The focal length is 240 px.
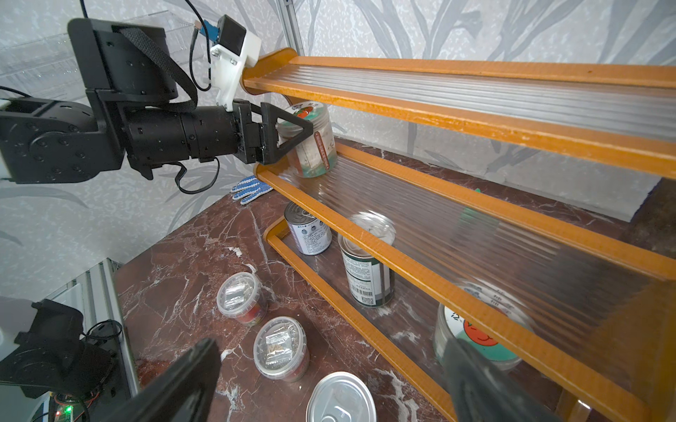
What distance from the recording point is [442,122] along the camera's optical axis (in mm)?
168

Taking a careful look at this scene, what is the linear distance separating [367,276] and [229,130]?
24.4 cm

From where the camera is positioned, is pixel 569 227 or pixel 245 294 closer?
pixel 569 227

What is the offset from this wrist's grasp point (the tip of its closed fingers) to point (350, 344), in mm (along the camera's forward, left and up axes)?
(262, -29, -133)

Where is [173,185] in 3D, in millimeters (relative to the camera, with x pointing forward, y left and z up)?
(662, 438, 72)

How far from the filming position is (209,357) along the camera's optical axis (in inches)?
3.46

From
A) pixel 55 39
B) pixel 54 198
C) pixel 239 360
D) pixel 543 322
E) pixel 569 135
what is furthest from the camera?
pixel 54 198

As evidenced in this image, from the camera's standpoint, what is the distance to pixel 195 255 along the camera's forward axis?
0.553 metres

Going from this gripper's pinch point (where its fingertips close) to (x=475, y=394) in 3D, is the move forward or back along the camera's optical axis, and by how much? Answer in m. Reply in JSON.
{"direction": "back", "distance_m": 0.019}

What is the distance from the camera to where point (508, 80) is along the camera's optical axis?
0.633 feet

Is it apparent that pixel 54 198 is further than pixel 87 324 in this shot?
Yes

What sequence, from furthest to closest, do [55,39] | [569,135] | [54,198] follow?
[54,198], [55,39], [569,135]

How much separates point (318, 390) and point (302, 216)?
0.242m

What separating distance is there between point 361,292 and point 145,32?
35.9cm

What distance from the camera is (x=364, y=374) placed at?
0.327 metres

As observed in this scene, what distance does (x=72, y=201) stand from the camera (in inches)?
21.13

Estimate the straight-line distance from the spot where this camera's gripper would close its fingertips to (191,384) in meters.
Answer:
0.049

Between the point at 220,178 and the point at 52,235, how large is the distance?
15.03 inches

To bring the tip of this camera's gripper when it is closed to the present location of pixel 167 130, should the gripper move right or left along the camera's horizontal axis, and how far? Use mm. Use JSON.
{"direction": "left", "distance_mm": 176}

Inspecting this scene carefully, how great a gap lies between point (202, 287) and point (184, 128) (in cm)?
33.3

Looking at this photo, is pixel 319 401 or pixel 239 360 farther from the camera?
pixel 239 360

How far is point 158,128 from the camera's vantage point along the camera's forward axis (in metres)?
0.252

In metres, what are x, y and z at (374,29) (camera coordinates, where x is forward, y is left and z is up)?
(0.559, -0.104, 0.405)

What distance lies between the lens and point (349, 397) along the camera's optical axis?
264 mm

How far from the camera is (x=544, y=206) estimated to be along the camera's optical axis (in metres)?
0.450

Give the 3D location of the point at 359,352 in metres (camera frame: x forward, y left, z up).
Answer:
(0.346, -0.043, -0.189)

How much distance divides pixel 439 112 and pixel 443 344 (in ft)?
0.759
